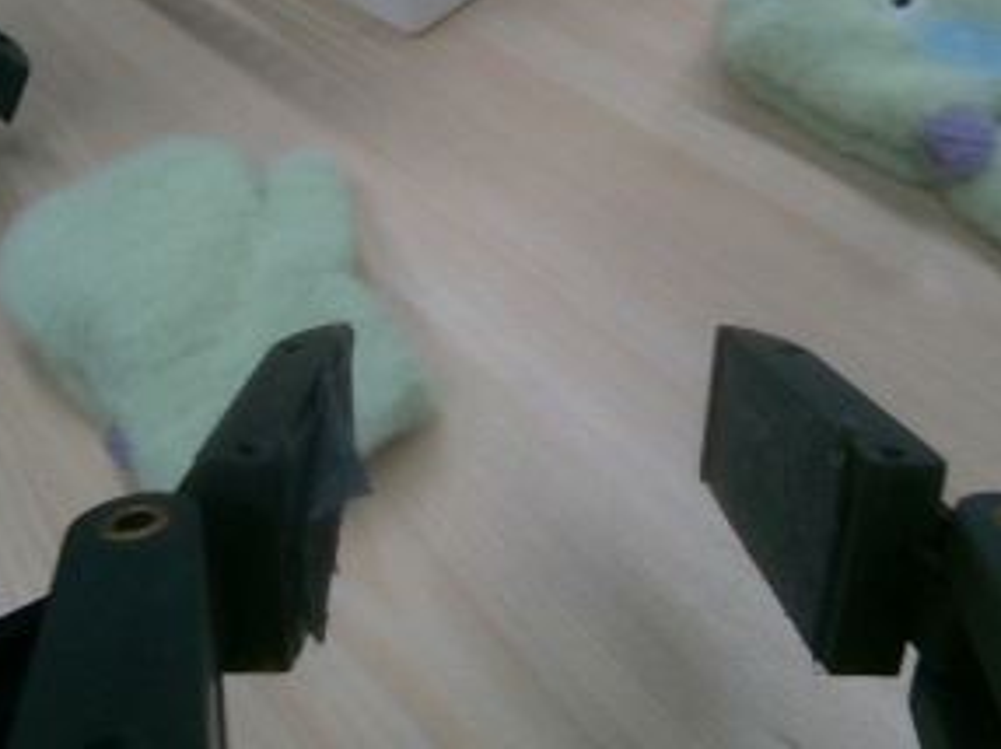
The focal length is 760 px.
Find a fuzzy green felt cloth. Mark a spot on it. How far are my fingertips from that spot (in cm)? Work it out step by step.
Where the fingertips would meet: at (520, 373), depth ≈ 11.2 cm
Fuzzy green felt cloth: at (180, 260), depth ≈ 16.8 cm
Forward = object depth - fingertip depth = 16.8 - 11.2 = 5.6 cm
Right of the fingertips ≈ -7.1 cm
Down from the fingertips ≈ -2.2 cm
Total distance = √(forward² + right² + down²) = √(5.6² + (-7.1)² + (-2.2)²) = 9.3 cm
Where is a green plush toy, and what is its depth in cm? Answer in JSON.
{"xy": [918, 40], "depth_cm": 18.1}
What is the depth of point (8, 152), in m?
0.241
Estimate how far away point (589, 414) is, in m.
0.160
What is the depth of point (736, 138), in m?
0.199
